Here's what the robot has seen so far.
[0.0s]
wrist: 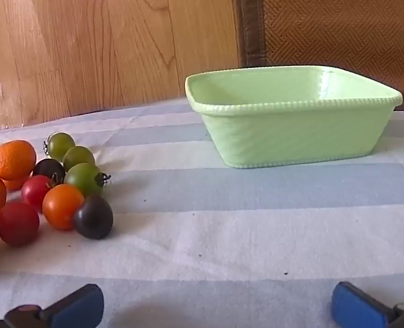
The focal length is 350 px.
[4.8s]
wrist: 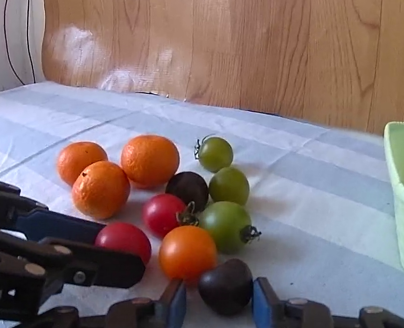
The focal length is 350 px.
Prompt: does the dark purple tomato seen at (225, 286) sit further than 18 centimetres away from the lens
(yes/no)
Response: No.

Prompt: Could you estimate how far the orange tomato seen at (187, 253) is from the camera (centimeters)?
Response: 16.2

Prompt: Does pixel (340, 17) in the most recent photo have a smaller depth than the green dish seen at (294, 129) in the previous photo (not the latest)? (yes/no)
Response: No.

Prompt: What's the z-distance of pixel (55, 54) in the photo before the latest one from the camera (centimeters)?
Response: 49.1

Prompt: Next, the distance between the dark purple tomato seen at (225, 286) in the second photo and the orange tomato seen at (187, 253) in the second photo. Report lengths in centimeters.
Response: 2.8

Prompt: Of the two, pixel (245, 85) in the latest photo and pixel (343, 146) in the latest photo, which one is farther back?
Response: pixel (245, 85) in the latest photo

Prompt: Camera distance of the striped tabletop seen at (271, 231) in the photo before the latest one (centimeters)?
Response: 19.2

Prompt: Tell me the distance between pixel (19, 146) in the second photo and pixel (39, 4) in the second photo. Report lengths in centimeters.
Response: 51.4

